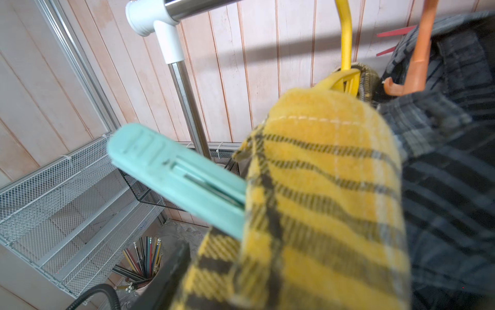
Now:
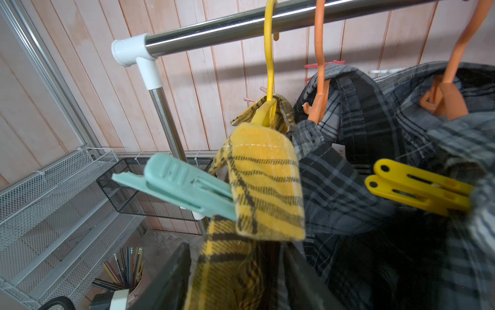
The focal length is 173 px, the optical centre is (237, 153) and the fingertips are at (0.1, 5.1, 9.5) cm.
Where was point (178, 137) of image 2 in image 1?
[200, 124]
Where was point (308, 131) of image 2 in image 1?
[423, 109]
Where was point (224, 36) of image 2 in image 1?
out of view
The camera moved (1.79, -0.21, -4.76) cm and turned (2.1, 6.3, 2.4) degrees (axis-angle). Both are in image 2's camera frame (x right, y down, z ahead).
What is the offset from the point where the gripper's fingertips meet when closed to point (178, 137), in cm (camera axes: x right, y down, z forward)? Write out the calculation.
Match in image 1: (200, 124)
Lens distortion: small
With the camera's turn undone = (200, 124) rotated by (-2.1, -6.3, -2.4) degrees = (179, 132)
Parallax in y = 132 - 137 = -5 px, too small to triangulate
Depth by eye: about 28.0 cm
Right of the camera: about -9.6 cm
Down from the camera: about -2.3 cm
Offset = (right, down, depth) - fingertips = (-9.6, -2.3, 28.0) - (0.1, 5.1, 9.5) = (-9.7, -7.4, 18.5) cm
Between the fingers? no
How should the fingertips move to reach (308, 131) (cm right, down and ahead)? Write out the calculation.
Match in image 1: (423, 109)
Lens distortion: small
With the camera's turn undone = (423, 109) rotated by (-2.1, -6.3, -2.4) degrees = (383, 113)
Parallax in x = 383 - 308 = 75 px
Pixels from centre = 383 - 237 = 146 px
Depth = (focal length * move right - pixels from centre * move ahead) / parallax = (173 * 1.79 - 146 * (-4.76)) / 75 = (309.67 - (-694.96)) / 75 = 1004.63 / 75 = 13.4 cm
Right of the camera: about 5.5 cm
Down from the camera: about -1.5 cm
Offset = (right, down, depth) - fingertips = (5.5, -1.5, 13.4) - (0.1, 5.1, 9.5) = (5.4, -6.6, 3.9) cm
Between the fingers? no
